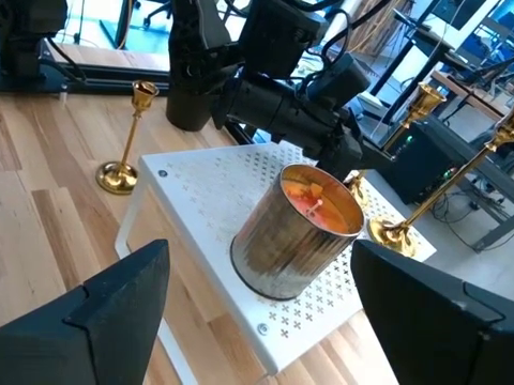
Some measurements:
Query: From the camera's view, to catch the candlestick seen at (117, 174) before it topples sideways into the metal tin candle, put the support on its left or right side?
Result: right
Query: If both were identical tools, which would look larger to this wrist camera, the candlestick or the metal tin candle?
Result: the metal tin candle
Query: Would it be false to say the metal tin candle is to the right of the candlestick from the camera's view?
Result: no
